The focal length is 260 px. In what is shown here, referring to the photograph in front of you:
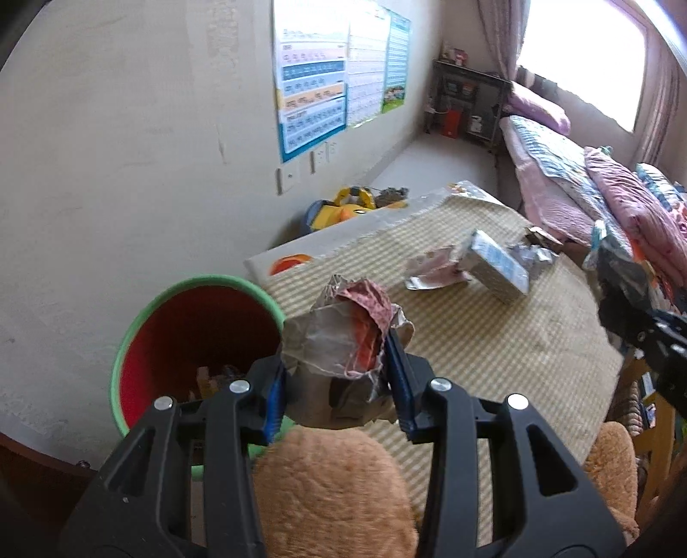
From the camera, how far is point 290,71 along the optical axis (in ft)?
1.776

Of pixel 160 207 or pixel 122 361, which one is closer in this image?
pixel 122 361

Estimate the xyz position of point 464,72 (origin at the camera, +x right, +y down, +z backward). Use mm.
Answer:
(1121, -1794, -1710)

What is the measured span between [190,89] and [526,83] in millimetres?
2684

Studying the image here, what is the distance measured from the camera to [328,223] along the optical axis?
0.835m

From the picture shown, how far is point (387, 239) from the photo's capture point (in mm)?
409

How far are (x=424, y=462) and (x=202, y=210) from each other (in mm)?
595

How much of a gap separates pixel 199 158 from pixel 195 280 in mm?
300

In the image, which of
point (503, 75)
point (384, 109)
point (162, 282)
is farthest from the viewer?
point (503, 75)

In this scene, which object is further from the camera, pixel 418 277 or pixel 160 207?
pixel 160 207

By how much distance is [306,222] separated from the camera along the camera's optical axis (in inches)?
32.63

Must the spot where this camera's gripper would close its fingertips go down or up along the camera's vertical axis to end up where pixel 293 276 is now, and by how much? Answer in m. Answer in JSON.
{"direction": "up", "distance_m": 0.026}

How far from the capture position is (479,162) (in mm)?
1778

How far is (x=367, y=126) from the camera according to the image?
3.583 feet

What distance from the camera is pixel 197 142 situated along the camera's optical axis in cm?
42.5

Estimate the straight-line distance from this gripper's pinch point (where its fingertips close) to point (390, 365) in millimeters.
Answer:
42

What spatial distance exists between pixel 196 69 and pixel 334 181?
0.743 metres

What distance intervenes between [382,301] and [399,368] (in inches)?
1.05

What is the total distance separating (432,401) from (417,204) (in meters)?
0.454

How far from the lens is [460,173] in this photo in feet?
5.252

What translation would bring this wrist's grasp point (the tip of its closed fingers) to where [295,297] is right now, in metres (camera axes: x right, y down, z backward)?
(-0.057, 0.001, -0.198)

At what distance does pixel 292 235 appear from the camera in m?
0.913

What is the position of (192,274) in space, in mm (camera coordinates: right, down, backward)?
(-353, 11, -556)

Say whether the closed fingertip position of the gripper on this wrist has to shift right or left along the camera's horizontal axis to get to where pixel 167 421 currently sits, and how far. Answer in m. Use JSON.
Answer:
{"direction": "left", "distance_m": 0.050}

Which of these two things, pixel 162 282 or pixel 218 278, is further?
pixel 162 282

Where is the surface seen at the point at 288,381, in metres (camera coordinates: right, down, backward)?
(-0.019, 0.041, -0.090)

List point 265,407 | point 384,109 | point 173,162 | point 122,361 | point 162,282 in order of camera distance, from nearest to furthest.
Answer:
point 265,407, point 122,361, point 173,162, point 162,282, point 384,109
